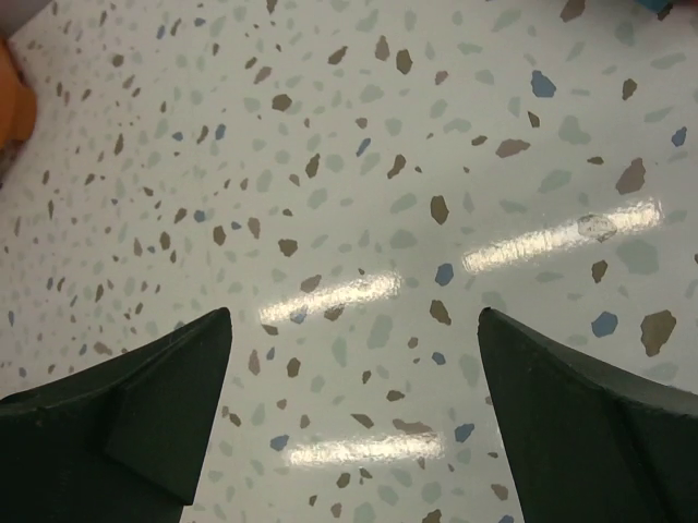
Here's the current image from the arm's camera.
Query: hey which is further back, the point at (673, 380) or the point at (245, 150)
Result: The point at (245, 150), I'd say.
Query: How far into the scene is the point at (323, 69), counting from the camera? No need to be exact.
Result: I'd say 35 cm.
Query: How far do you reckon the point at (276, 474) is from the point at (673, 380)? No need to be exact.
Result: Approximately 28 cm.
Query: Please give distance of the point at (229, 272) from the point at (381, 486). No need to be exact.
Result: Estimated: 21 cm.
